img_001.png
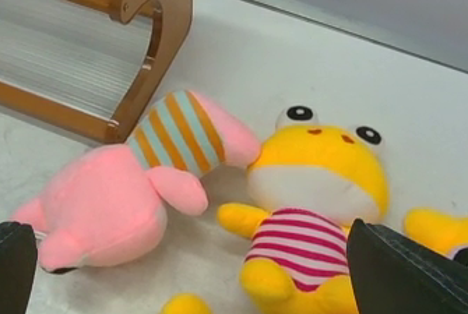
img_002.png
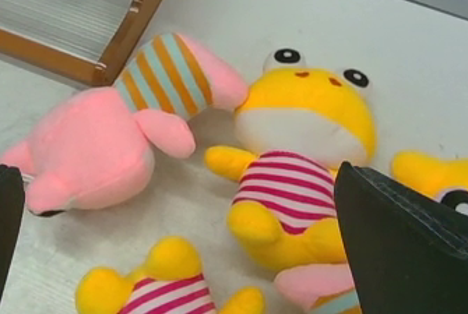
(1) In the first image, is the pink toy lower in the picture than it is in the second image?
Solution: yes
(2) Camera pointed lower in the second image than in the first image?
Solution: yes
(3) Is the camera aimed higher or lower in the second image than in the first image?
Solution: lower
